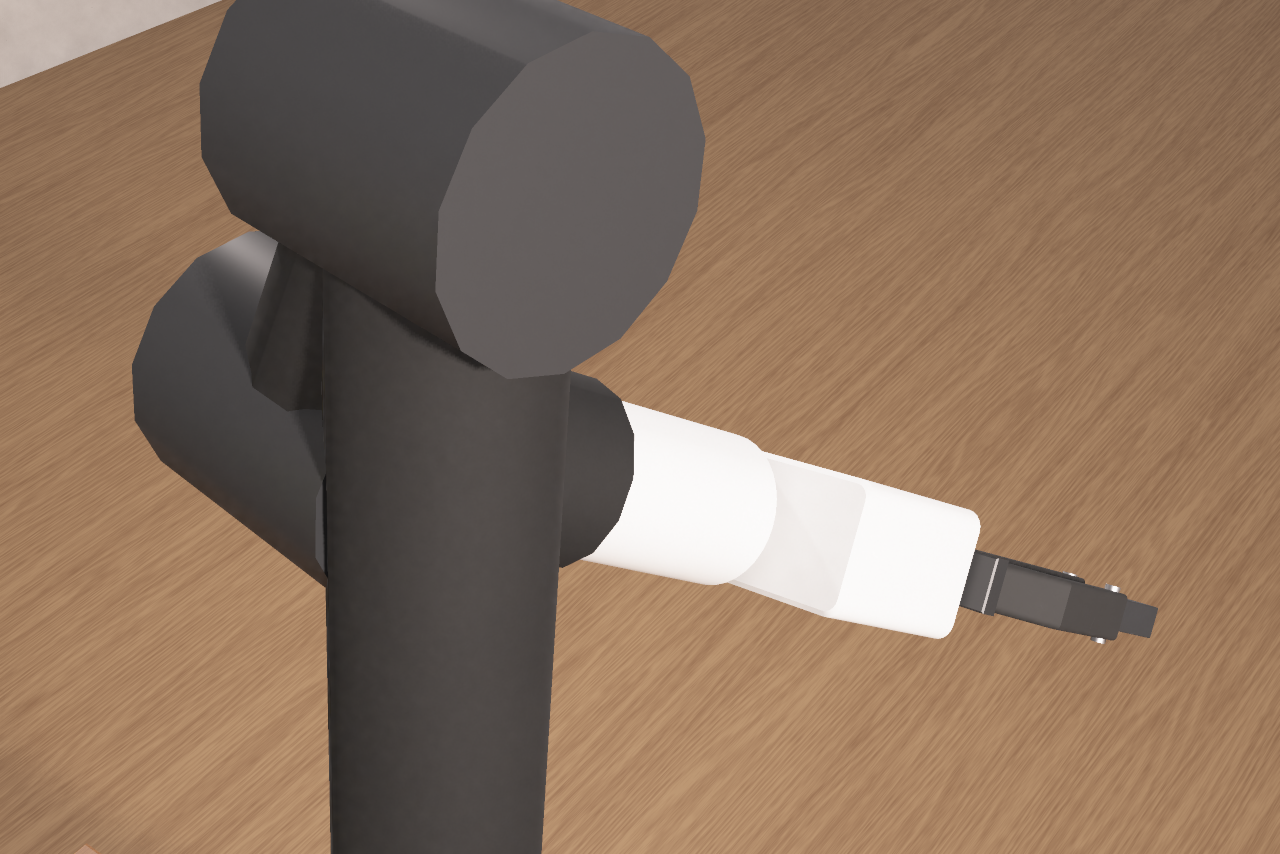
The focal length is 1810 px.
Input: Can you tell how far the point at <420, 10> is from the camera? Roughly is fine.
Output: Around 31 cm.
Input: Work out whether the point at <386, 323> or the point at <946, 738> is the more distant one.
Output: The point at <946, 738>.
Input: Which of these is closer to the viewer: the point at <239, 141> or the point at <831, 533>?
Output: The point at <239, 141>.
